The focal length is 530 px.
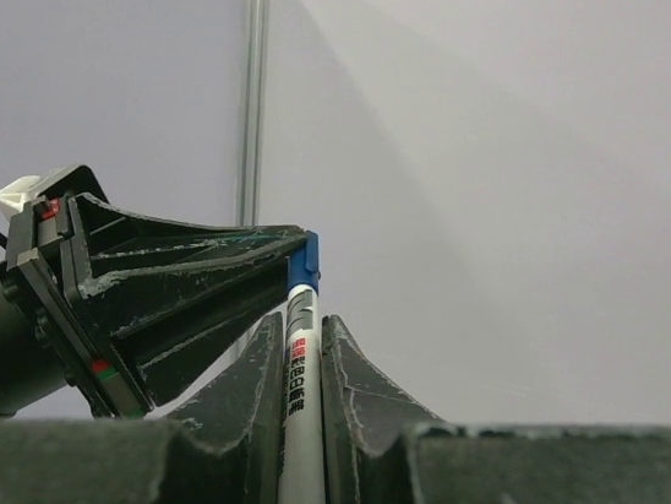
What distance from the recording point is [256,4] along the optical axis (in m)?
0.904

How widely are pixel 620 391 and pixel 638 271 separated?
159 millimetres

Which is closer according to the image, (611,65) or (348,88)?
(611,65)

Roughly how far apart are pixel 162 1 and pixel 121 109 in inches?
6.96

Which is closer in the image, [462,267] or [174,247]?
[174,247]

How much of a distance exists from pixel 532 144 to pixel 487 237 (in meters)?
0.139

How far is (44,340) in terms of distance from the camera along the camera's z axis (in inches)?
7.44

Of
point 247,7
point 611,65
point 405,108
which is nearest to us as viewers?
point 611,65

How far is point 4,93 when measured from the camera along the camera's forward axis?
57.0 centimetres

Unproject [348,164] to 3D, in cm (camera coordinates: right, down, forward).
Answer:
(2.0, -14.1, 86.6)

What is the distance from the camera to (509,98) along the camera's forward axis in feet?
2.438

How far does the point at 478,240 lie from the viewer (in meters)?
0.776

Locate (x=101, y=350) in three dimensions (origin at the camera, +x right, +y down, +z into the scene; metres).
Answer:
(-0.083, 0.034, 0.181)

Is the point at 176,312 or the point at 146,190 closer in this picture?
the point at 176,312

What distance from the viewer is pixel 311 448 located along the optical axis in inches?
3.72

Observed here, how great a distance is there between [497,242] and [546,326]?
13.4 centimetres

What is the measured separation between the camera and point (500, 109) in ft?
2.464

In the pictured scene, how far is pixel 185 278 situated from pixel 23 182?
0.154 metres

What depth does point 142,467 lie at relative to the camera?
33mm

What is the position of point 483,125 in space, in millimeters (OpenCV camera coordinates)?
(208, -178, 763)

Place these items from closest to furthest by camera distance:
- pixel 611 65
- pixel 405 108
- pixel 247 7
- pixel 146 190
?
pixel 611 65 → pixel 146 190 → pixel 405 108 → pixel 247 7

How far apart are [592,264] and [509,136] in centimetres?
20.3

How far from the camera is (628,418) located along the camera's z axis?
2.286 ft
